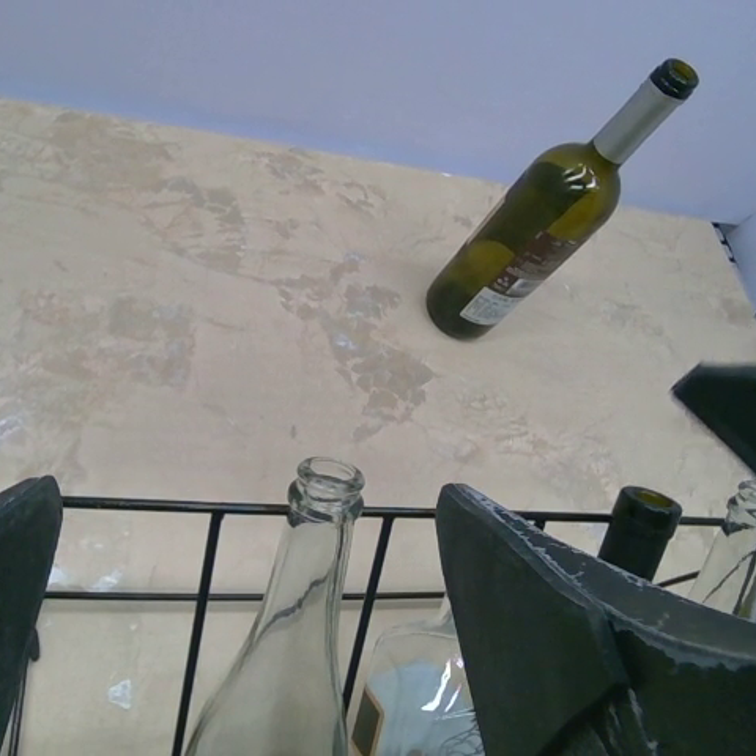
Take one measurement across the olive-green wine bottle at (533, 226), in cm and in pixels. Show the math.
Physical size ≈ 28.8 cm
Opposite edges: (435, 325), (692, 69)
Size in pixels = sqrt((692 - 435)^2 + (325 - 69)^2) = 363 px
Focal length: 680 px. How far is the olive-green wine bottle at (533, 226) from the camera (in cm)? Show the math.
Depth = focal length * physical size / size in pixels = 680 * 28.8 / 363 = 54.0 cm
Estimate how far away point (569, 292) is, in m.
0.750
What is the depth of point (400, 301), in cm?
66.8
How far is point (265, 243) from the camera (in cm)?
65.0
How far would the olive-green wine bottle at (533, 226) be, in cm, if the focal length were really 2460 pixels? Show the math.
Depth = focal length * physical size / size in pixels = 2460 * 28.8 / 363 = 195.2 cm
